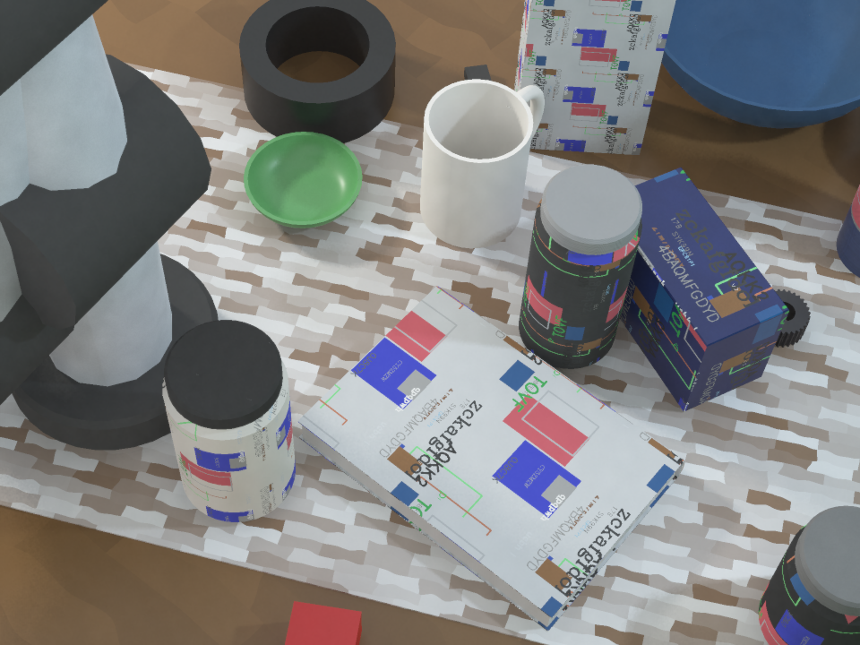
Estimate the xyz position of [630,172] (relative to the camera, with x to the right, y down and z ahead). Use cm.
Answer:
(14.8, -11.1, 112.0)

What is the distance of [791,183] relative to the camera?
1119 millimetres

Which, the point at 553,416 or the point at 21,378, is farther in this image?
the point at 553,416

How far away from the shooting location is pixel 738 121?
1.113m

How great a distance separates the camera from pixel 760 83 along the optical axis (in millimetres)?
1167

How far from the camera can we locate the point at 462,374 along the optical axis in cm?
99.2

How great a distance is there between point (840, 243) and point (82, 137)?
1.819 ft

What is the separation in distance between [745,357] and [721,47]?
312 millimetres

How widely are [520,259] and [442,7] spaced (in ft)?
0.822

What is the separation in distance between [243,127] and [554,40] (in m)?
0.248

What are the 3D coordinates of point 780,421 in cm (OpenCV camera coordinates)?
(23.2, 6.6, 100.7)

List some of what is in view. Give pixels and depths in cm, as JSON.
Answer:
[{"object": "bowl", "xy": [303, 179], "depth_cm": 109.8}, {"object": "jar", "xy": [230, 419], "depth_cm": 84.5}]

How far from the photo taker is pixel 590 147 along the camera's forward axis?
1123mm

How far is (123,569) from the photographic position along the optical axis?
3.066ft

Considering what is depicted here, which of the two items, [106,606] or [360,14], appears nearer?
[106,606]

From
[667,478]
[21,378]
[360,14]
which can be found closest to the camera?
[21,378]

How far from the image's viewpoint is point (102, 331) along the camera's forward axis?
0.912 metres

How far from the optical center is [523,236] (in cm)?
108.3
